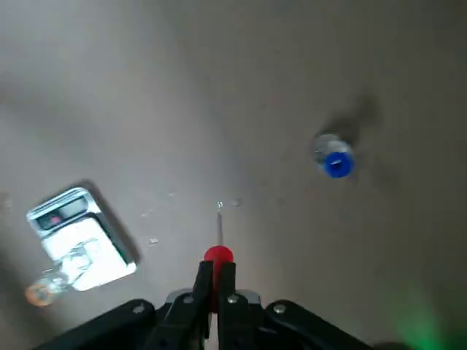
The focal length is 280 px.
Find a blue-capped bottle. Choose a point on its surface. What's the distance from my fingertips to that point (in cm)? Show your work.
Where the fingertips would meet: pixel (218, 275), depth ≈ 15.6 cm
Blue-capped bottle: pixel (333, 152), depth ≈ 37.9 cm
Forward = object depth - fingertip depth = 37.9 - 15.6 = 22.3 cm
Right of the fingertips ≈ 14.1 cm
Down from the fingertips ≈ -8.6 cm
Straight-line distance = √(forward² + right² + down²) = √(22.3² + 14.1² + (-8.6)²) = 27.7 cm
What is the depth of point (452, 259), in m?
0.51
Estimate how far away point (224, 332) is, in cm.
8.2
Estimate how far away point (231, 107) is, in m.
0.47
